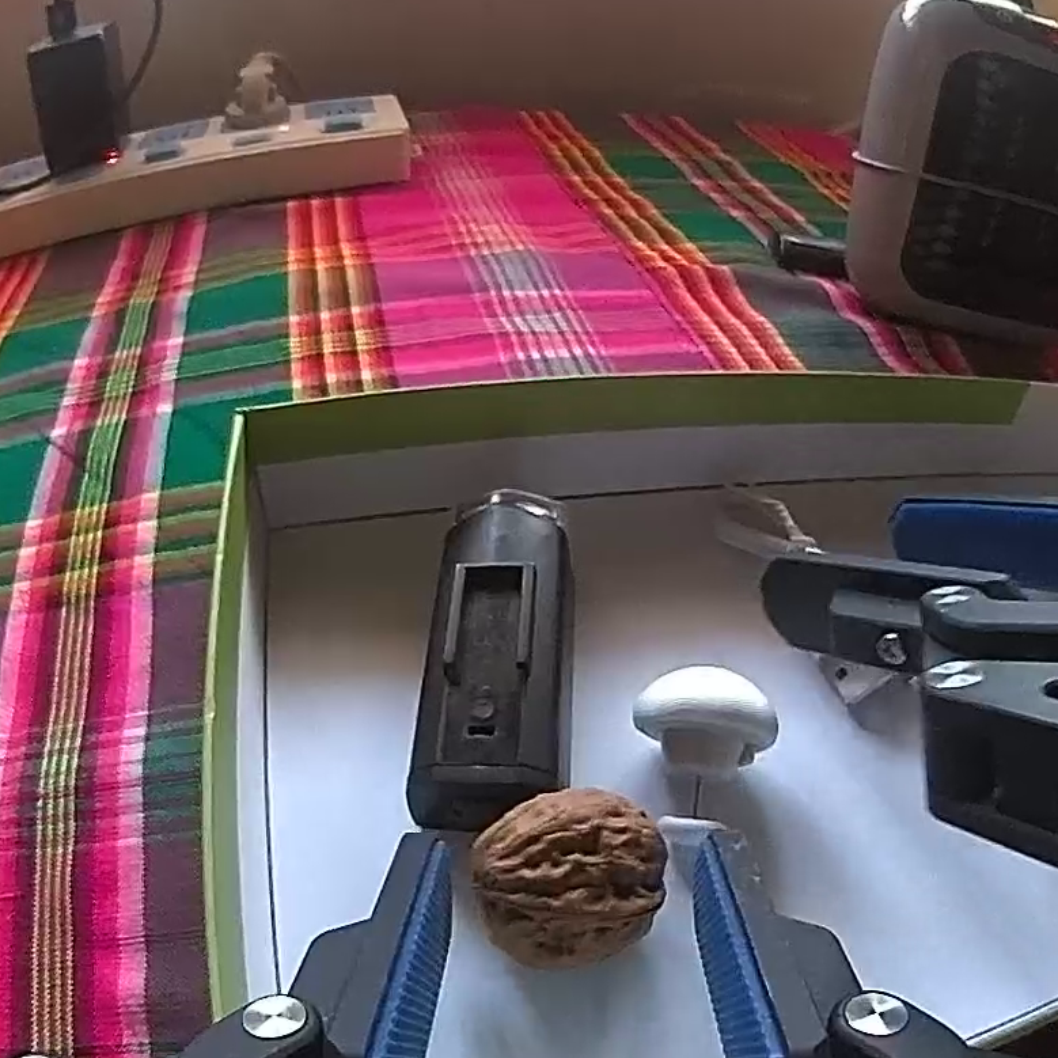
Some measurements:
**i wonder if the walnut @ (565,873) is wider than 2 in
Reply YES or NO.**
NO.

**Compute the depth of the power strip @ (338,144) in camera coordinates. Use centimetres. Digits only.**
30.8

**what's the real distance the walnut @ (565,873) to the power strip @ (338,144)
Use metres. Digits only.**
0.330

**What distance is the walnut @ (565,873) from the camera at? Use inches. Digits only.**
4.5

